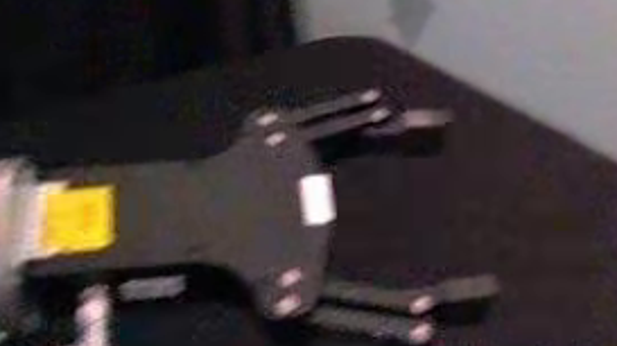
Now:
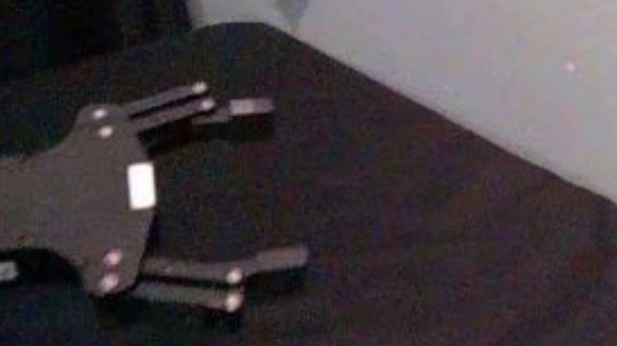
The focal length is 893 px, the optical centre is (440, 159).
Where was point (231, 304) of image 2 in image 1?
[419, 335]
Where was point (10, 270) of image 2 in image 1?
[177, 285]
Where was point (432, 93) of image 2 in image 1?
[564, 115]
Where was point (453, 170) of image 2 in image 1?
[592, 196]
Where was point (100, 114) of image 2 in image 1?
[268, 120]
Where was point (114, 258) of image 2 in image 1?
[291, 279]
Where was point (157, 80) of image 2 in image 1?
[273, 91]
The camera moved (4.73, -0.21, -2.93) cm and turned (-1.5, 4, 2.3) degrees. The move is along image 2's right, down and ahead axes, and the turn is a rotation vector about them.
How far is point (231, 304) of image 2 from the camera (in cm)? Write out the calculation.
Match in image 1: (419, 335)
Lens distortion: small
Corrected for the turn = (419, 335) rotated by (1.5, -4, -2.3) degrees = (363, 313)
Shift in x = 363 − 231 = 132 px
Pixels from centre = 363 − 440 = -77 px
Depth = (focal length × move right − pixels from centre × move ahead) ÷ shift = (893 × 4.73 − (-77) × (-2.93)) ÷ 132 = (4223.89 − 225.61) ÷ 132 = 3998.28 ÷ 132 = 30.3 cm
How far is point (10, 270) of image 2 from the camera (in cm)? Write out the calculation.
Match in image 1: (177, 285)
Lens distortion: small
Corrected for the turn = (177, 285) rotated by (1.5, -4, -2.3) degrees = (114, 276)
Shift in x = 114 − 10 = 104 px
Pixels from centre = 114 − 440 = -326 px
Depth = (focal length × move right − pixels from centre × move ahead) ÷ shift = (893 × 4.73 − (-326) × (-2.93)) ÷ 104 = (4223.89 − 955.18) ÷ 104 = 3268.71 ÷ 104 = 31.4 cm
